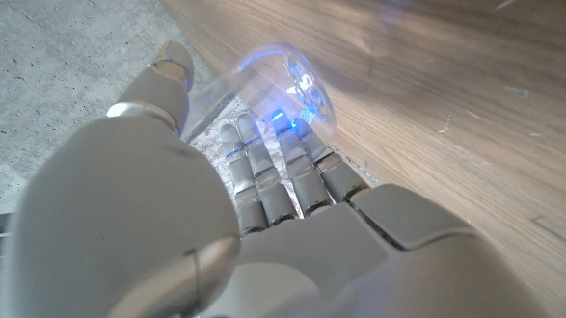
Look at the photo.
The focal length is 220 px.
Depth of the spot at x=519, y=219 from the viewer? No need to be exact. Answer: Maybe 144 mm.
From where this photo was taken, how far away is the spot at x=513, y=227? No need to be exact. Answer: 154 mm from the camera.
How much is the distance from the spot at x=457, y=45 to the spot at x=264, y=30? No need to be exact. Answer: That's roughly 192 mm.
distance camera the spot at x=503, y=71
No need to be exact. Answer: 94 mm or so.
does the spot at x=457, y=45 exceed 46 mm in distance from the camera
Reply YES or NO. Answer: YES
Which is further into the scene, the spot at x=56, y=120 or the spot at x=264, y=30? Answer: Farther: the spot at x=56, y=120
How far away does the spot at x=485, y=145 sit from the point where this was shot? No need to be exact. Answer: Looks like 126 mm.
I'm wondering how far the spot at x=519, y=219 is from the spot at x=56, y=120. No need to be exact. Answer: Estimated: 1013 mm.
